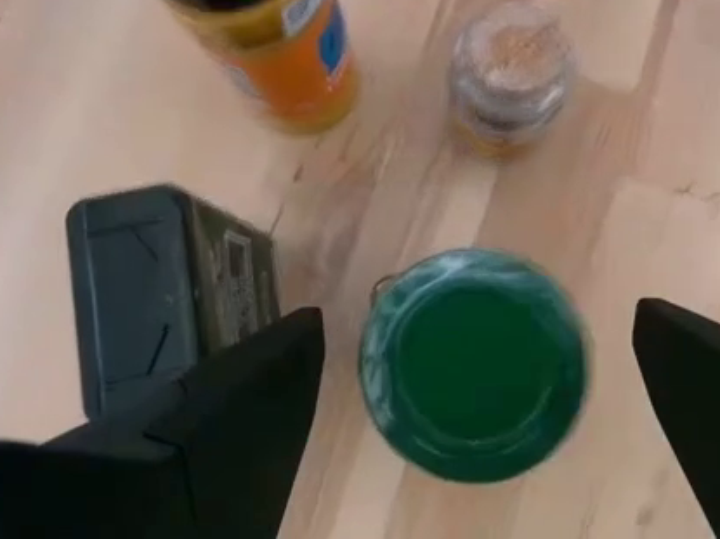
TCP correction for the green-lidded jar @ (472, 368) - left 0.1 centimetres, then down 0.8 centimetres
